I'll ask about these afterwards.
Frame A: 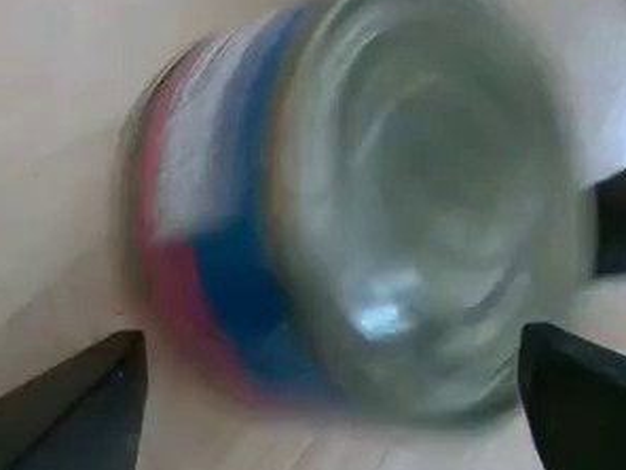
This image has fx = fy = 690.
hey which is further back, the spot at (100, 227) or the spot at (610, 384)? spot at (100, 227)
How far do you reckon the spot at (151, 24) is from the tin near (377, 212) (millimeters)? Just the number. 62
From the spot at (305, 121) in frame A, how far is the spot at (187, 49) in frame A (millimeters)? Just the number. 51
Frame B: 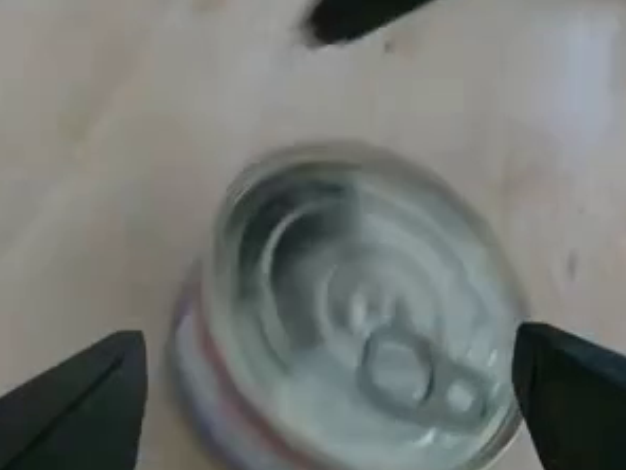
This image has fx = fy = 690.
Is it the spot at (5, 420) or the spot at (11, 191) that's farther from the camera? spot at (11, 191)
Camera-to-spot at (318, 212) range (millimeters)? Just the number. 176
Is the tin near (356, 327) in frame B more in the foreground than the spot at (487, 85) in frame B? yep
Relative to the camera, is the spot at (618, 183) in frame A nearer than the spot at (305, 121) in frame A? nope
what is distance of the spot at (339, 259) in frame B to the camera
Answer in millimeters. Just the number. 174
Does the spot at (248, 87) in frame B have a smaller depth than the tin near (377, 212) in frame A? nope
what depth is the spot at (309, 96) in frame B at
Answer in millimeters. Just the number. 246
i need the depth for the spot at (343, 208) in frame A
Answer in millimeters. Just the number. 95
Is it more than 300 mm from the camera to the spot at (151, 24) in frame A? nope
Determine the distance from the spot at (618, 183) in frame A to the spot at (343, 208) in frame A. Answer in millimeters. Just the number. 107
